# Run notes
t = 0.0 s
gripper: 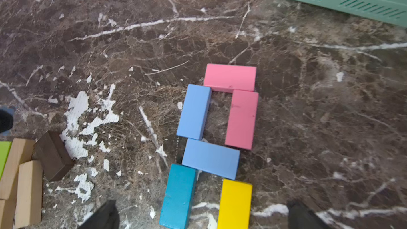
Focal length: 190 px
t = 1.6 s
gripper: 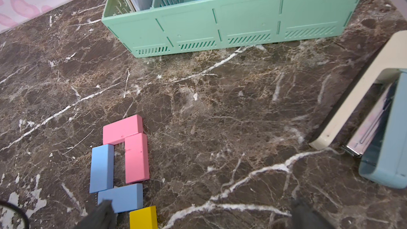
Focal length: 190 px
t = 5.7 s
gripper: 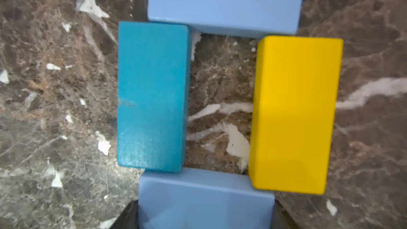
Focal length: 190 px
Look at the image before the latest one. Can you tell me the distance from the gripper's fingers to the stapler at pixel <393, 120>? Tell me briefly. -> 20.9 centimetres in a straight line.
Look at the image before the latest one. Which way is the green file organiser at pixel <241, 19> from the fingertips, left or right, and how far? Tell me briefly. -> Probably 5.0 centimetres to the right.
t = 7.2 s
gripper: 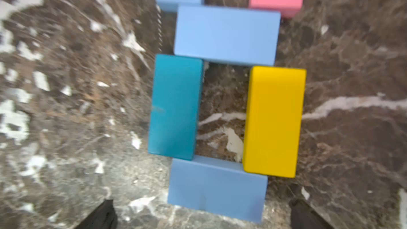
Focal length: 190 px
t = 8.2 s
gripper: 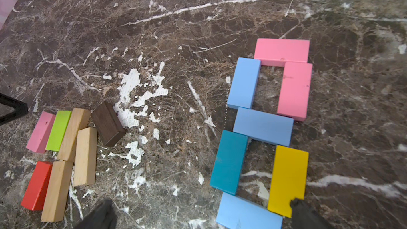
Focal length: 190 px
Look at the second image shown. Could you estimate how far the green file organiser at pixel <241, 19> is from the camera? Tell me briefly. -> 25.2 centimetres or so.
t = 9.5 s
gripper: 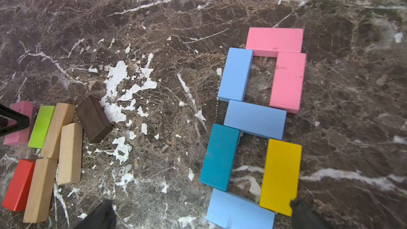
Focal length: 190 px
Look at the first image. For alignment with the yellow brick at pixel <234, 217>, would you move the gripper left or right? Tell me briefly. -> Right, judging by the image.
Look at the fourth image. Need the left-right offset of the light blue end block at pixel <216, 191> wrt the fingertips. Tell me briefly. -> 0.9 centimetres to the right or so.
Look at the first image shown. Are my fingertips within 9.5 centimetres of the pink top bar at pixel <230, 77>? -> No
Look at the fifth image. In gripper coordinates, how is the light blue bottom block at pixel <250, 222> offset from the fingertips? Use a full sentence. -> It's 4.7 centimetres to the right, 9.5 centimetres down and 5.7 centimetres forward.
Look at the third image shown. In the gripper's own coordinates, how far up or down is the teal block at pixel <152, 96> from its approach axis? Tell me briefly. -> Should be 5.3 centimetres up.
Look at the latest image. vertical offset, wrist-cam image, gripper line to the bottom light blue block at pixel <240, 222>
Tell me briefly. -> That's 8.7 centimetres down, gripper frame.
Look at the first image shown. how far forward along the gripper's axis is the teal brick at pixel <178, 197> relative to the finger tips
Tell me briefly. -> The teal brick at pixel <178, 197> is 8.1 centimetres ahead.
